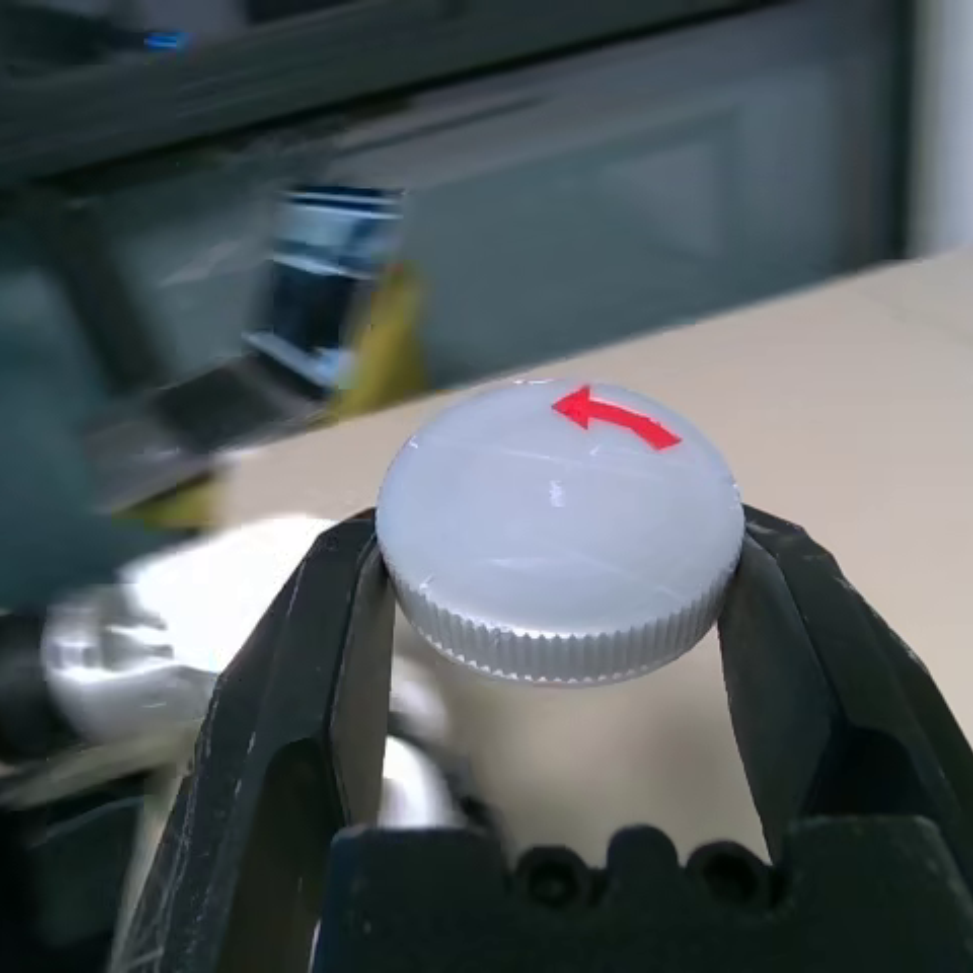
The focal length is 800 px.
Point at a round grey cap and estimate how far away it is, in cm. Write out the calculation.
Pixel: (560, 528)
Edges: (378, 533), (744, 533)
Span in pixels = 744 - 378 = 366 px
Physical span ≈ 5.1 cm
Distance = focal length · physical span / span in pixels = 800 · 5.1 / 366 = 11.1 cm
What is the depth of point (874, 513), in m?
0.459
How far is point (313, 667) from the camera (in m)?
0.087
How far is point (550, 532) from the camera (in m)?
0.109
